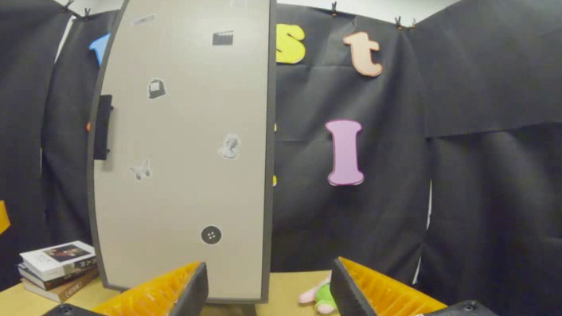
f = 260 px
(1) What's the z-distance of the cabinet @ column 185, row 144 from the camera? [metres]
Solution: 0.464 m.
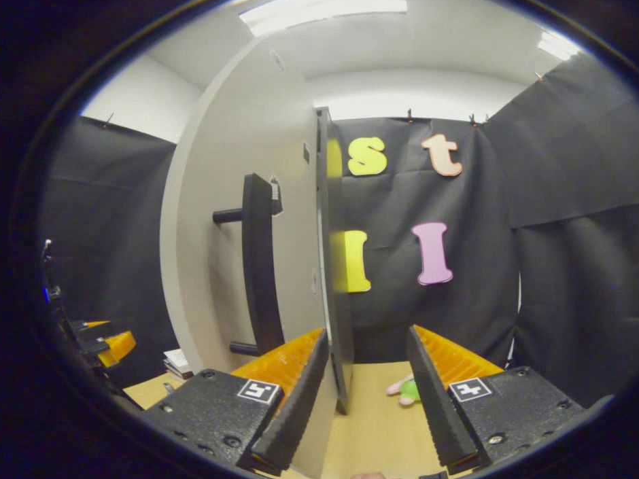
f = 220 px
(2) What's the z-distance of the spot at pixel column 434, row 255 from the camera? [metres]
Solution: 0.861 m.
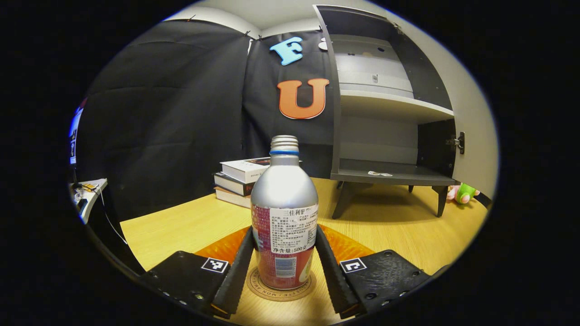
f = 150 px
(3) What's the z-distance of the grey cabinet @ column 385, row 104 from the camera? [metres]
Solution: 0.253 m.
